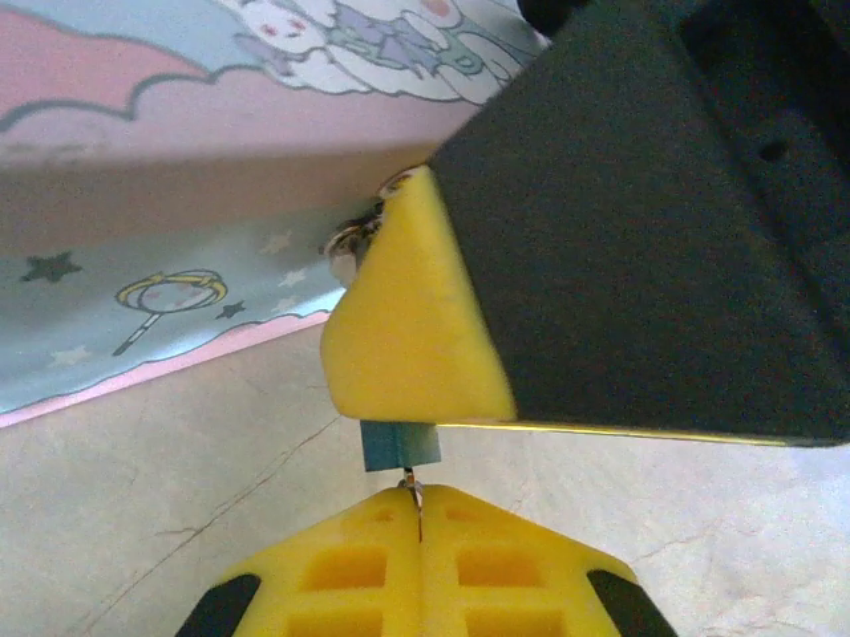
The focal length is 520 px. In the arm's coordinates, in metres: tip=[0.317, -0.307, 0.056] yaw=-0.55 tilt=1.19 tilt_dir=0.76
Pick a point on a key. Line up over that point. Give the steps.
Key: at (413, 489)
Where the gripper would land: (421, 517)
Offset right in the picture ≈ -0.005 m
Offset up in the picture ≈ 0.002 m
Picture right, in the arm's axes = (cos(yaw), sin(yaw)) = (cos(-0.55), sin(-0.55)) = (0.853, -0.523)
Picture up, in the arm's axes = (-sin(yaw), cos(yaw)) = (0.523, 0.853)
Move = offset right · picture right + offset up · picture up = -0.005 · (0.853, -0.523) + 0.002 · (0.523, 0.853) = (-0.003, 0.004) m
New position = tip + move = (0.317, -0.307) + (-0.003, 0.004) = (0.314, -0.303) m
Length of the move = √((-0.003)² + 0.004²) = 0.005 m
Lined up before the move (within 0.02 m)? 0.005 < 0.02, so yes
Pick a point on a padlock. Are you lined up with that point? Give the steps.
Padlock: at (348, 250)
Where the gripper would land: (421, 517)
Offset right in the picture ≈ -0.022 m
Offset up in the picture ≈ 0.049 m
Picture right, in the arm's axes = (cos(yaw), sin(yaw)) = (cos(-0.55), sin(-0.55)) = (0.853, -0.523)
Picture up, in the arm's axes = (-sin(yaw), cos(yaw)) = (0.523, 0.853)
Move = offset right · picture right + offset up · picture up = -0.022 · (0.853, -0.523) + 0.049 · (0.523, 0.853) = (0.007, 0.053) m
New position = tip + move = (0.317, -0.307) + (0.007, 0.053) = (0.324, -0.254) m
Length of the move = √(0.007² + 0.053²) = 0.053 m
Lined up (within 0.02 m)? 0.053 ≥ 0.02, so no
